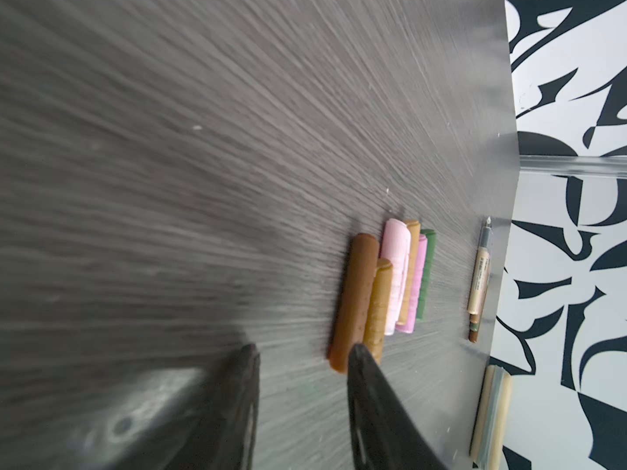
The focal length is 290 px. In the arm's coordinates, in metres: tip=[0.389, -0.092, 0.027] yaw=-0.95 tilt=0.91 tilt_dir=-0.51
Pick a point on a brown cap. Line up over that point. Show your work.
Brown cap: at (353, 300)
Spot straight below the gripper: (266, 346)
Gap right in the picture ~ 0.044 m
Gap up in the picture ~ 0.003 m
Picture right, in the arm's axes = (cos(yaw), sin(yaw)) = (cos(-0.95), sin(-0.95)) = (0.582, -0.813)
Picture up, in the arm's axes = (-sin(yaw), cos(yaw)) = (0.813, 0.582)
Move = gap right * picture right + gap up * picture up = 0.044 * (0.582, -0.813) + 0.003 * (0.813, 0.582) = (0.028, -0.034) m
New position = tip + move = (0.389, -0.092) + (0.028, -0.034) = (0.417, -0.126) m
Length of the move = sqrt(0.028**2 + (-0.034)**2) = 0.044 m
Lined up before moving (within 0.02 m)? 0.044 >= 0.02, so no
